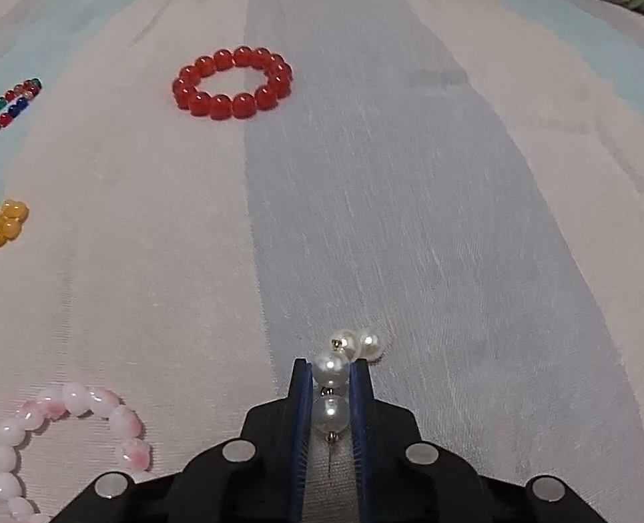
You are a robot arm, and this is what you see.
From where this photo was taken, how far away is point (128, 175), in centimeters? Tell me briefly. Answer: In camera coordinates, point (128, 175) has a depth of 20 cm.
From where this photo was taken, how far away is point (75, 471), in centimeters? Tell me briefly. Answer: In camera coordinates, point (75, 471) has a depth of 12 cm.
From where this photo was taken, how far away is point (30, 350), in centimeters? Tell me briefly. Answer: In camera coordinates, point (30, 350) has a depth of 14 cm.
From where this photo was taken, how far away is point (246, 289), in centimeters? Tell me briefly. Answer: In camera coordinates, point (246, 289) has a depth of 16 cm.
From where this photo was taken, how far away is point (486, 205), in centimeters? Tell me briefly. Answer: In camera coordinates, point (486, 205) has a depth of 19 cm.
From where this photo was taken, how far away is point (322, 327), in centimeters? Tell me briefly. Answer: In camera coordinates, point (322, 327) has a depth of 15 cm.
